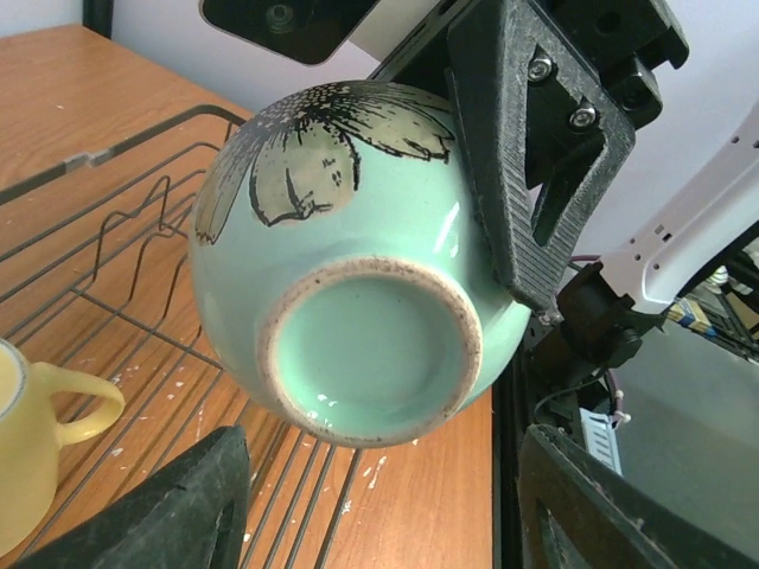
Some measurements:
In a 180-degree rotated copy of this photo, is the gripper to the left of the yellow mug?

Yes.

Where should a text box go to avoid covering the yellow mug, right or left?

Right.

